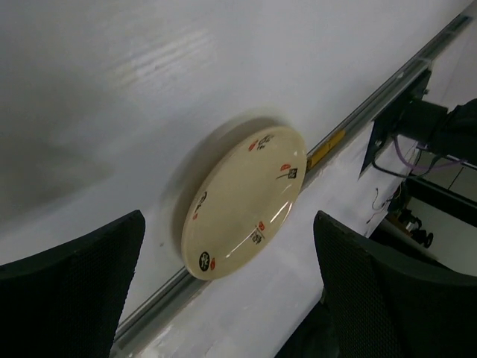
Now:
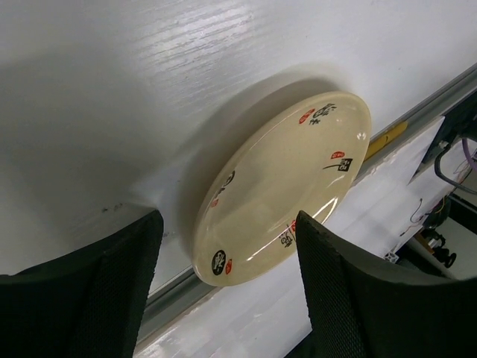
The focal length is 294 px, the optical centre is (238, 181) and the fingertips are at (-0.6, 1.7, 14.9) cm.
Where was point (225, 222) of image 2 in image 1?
[206, 230]
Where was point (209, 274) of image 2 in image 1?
[199, 271]
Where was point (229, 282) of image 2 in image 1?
[215, 276]
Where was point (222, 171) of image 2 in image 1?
[198, 193]
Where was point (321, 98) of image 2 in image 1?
[261, 133]
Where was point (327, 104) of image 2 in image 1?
[266, 135]
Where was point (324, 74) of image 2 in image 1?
[264, 114]
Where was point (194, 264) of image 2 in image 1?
[186, 265]
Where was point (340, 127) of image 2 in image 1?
[280, 148]
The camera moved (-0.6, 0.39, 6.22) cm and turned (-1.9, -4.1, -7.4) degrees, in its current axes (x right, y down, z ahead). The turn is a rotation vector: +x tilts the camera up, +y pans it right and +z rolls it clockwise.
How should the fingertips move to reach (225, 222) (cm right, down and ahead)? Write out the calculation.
Same point in image 1: (206, 230)
Lens distortion: small
Corrected for the turn = (206, 230) rotated by (1.9, 4.1, 7.4) degrees = (222, 217)
Parallax in y = 217 - 222 = -5 px, too small to triangulate
Depth by eye ~ 18.5 cm
Right of the camera = (x - centre x) * depth / focal length = (225 - 238) * 18.5 / 294 = -0.8 cm
Down from the camera = (y - centre y) * depth / focal length = (222 - 181) * 18.5 / 294 = 2.6 cm
Offset = (right, down, depth) - fingertips = (-0.8, 2.6, 18.5) - (-0.6, 1.7, 14.9) = (-0.2, 0.9, 3.6) cm
Between the fingers? no
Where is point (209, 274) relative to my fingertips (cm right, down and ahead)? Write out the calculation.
Same point in image 1: (199, 271)
Lens distortion: small
Corrected for the turn = (199, 271) rotated by (1.9, 4.1, 7.4) degrees = (210, 255)
Parallax in y = 255 - 274 = -19 px
Pixels from centre = 255 - 181 = 74 px
Depth = (focal length * move down - pixels from centre * move ahead) / parallax = (294 * 0.39 - 74 * 6.22) / (-19) = (114.66 - 460.28) / (-19) = -345.62 / (-19) = 18.2 cm
Right of the camera = (x - centre x) * depth / focal length = (209 - 238) * 18.2 / 294 = -1.8 cm
Down from the camera = (y - centre y) * depth / focal length = (274 - 181) * 18.2 / 294 = 5.8 cm
Offset = (right, down, depth) - fingertips = (-1.8, 5.8, 18.2) - (-0.6, 1.7, 14.9) = (-1.2, 4.1, 3.3) cm
Between the fingers? no
